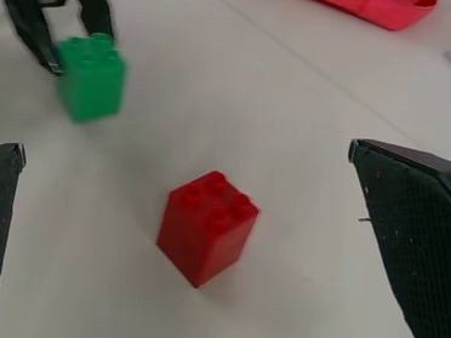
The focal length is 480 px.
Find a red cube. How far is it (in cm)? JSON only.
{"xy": [207, 223], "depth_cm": 20.6}
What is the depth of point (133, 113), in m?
0.32
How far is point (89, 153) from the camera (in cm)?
28.5
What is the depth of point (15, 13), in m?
0.30
